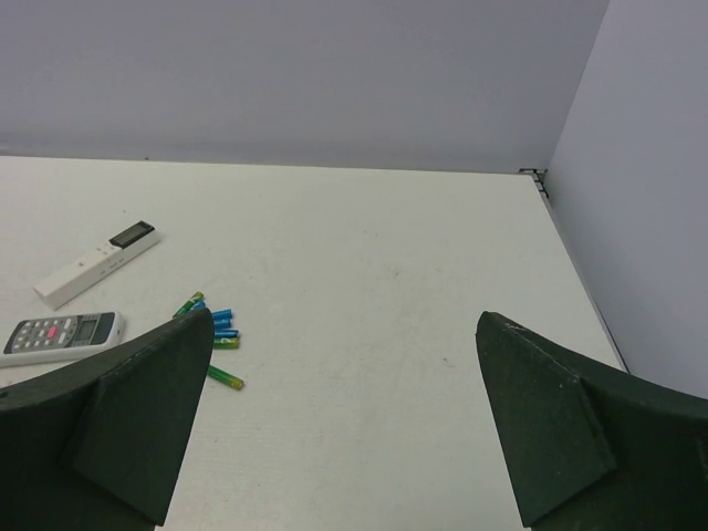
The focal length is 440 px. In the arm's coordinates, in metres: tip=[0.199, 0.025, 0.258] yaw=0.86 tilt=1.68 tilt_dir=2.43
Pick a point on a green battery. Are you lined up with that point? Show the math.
Green battery: pixel (197, 295)
Spot straight below the gripper: below the image
Error right in the image ≈ -0.179 m
Error up in the image ≈ 0.250 m
Image right, in the arm's axes = (cos(yaw), sin(yaw)) = (cos(0.86), sin(0.86)) = (0.652, 0.758)
Image up, in the arm's axes = (-sin(yaw), cos(yaw)) = (-0.758, 0.652)
Move = error right × image right + error up × image up = -0.179 × (0.652, 0.758) + 0.250 × (-0.758, 0.652) = (-0.306, 0.027) m
Goal = tip + move = (0.199, 0.025) + (-0.306, 0.027) = (-0.107, 0.052) m
Distance to move = √((-0.306)² + 0.027²) = 0.307 m
Lined up (within 0.02 m)? 0.307 ≥ 0.02, so no
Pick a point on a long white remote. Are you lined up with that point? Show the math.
Long white remote: pixel (42, 340)
Spot straight below the gripper: below the image
Error right in the image ≈ -0.319 m
Error up in the image ≈ 0.175 m
Image right, in the arm's axes = (cos(yaw), sin(yaw)) = (cos(0.86), sin(0.86)) = (0.652, 0.758)
Image up, in the arm's axes = (-sin(yaw), cos(yaw)) = (-0.758, 0.652)
Move = error right × image right + error up × image up = -0.319 × (0.652, 0.758) + 0.175 × (-0.758, 0.652) = (-0.341, -0.128) m
Goal = tip + move = (0.199, 0.025) + (-0.341, -0.128) = (-0.142, -0.103) m
Distance to move = √((-0.341)² + (-0.128)²) = 0.364 m
Lined up (within 0.02 m)? 0.364 ≥ 0.02, so no
